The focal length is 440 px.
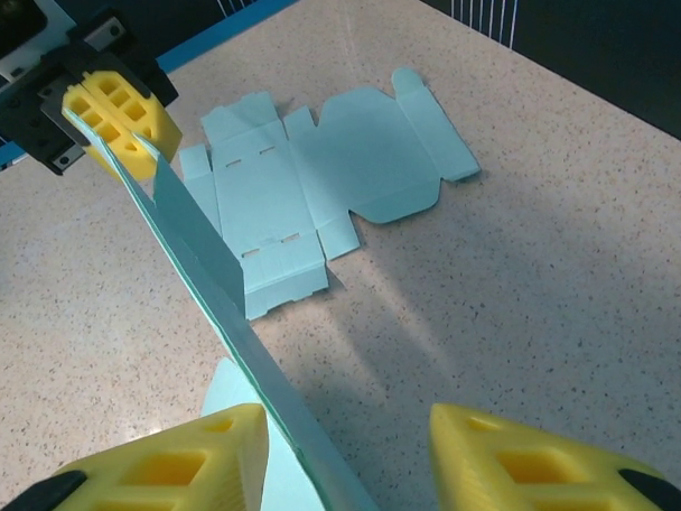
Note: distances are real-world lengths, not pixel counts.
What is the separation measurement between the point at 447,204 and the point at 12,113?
1.145 ft

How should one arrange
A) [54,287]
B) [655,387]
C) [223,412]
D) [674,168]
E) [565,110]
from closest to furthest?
[223,412], [655,387], [674,168], [565,110], [54,287]

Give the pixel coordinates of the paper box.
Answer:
(205, 258)

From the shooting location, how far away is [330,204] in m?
0.467

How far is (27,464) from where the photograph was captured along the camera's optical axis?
0.390 metres

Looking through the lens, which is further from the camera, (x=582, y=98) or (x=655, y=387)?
(x=582, y=98)

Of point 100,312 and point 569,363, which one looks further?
point 100,312

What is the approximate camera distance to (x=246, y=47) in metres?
0.689

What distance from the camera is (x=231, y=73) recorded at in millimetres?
660

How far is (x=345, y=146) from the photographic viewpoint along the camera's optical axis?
50.8 centimetres

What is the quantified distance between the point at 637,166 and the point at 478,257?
176 millimetres

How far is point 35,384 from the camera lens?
436 mm

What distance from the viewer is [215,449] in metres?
0.070

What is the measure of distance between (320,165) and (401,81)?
6.17 inches

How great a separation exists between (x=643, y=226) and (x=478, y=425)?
0.382 meters

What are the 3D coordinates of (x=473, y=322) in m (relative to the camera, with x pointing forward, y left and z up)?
(0.365, -0.111, -0.056)

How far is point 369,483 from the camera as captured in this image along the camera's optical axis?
0.317 meters

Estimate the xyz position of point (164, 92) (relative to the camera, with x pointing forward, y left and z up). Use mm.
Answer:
(309, 124, 115)
